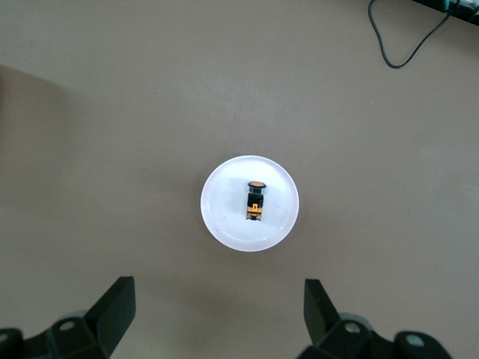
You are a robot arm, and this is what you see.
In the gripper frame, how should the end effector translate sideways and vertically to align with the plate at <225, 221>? Left: 1.6cm / down: 6.4cm.
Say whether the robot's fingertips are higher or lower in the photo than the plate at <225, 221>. Lower.
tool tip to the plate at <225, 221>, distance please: About 40.0cm.
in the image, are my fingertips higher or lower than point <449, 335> Higher.
